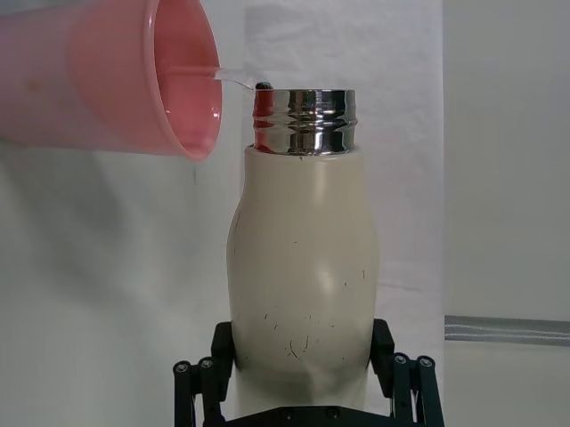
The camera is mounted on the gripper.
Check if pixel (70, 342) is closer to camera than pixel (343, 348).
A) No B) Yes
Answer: A)
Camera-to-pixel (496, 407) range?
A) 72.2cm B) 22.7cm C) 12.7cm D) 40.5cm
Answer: A)
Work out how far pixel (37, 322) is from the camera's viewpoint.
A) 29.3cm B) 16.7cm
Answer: B)
